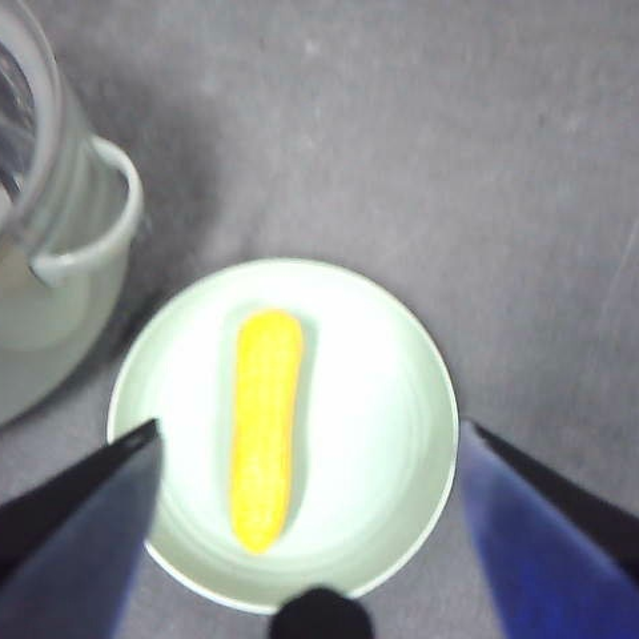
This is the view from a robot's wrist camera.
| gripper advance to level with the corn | 6.6 inches |
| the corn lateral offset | left 1.0 inches |
